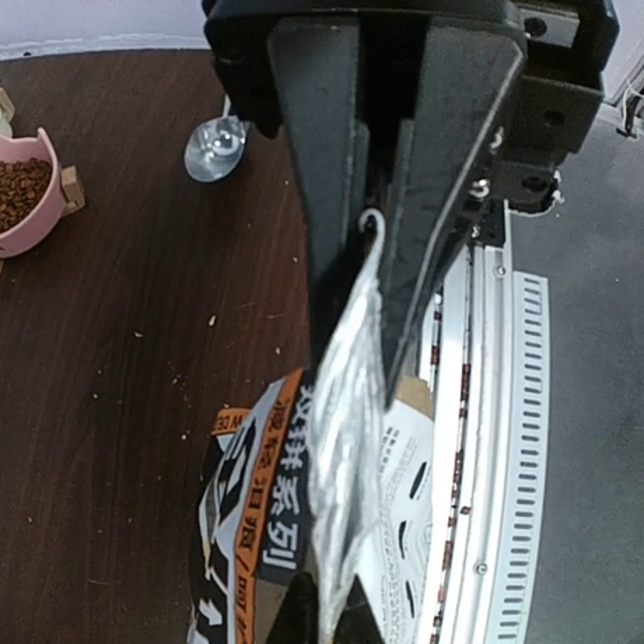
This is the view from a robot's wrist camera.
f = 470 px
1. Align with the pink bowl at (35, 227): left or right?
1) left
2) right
1
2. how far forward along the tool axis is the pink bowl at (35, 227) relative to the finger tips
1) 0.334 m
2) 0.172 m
1
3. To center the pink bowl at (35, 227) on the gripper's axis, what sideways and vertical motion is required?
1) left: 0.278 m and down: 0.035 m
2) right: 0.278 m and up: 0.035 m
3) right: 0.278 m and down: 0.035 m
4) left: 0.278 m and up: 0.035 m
4
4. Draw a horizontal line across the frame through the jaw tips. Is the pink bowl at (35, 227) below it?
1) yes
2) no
2
